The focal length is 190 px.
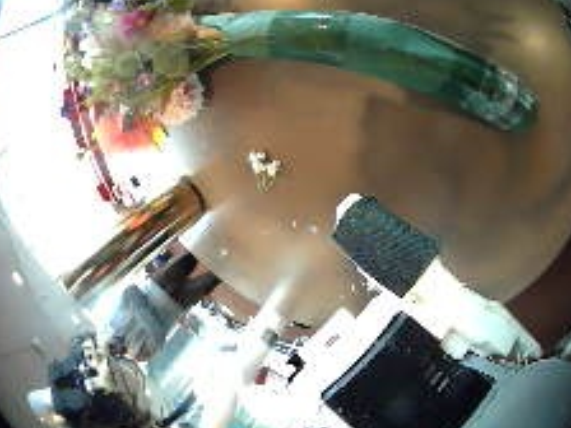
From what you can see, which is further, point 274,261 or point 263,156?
point 274,261

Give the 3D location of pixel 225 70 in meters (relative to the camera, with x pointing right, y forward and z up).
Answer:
(-0.065, 0.170, 0.154)

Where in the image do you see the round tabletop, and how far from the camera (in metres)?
(398, 189), 0.155 metres

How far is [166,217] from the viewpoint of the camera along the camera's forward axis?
11.71 inches

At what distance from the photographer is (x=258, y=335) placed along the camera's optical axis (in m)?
0.483

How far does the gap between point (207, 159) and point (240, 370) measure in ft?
1.709

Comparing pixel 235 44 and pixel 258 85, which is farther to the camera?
pixel 258 85

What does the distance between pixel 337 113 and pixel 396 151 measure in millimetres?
58

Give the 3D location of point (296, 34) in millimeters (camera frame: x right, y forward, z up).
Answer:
(6, 88, 108)

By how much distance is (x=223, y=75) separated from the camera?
0.575 feet

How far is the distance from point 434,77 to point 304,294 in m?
0.366

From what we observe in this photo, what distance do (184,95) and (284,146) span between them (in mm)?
119

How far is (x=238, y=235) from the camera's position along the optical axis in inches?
13.78

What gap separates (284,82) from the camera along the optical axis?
0.496 ft

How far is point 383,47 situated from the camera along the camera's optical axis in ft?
0.247

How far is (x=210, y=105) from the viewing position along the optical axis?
20.9cm

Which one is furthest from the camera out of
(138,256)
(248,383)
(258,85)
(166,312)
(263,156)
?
(166,312)

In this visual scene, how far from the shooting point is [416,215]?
0.519 feet
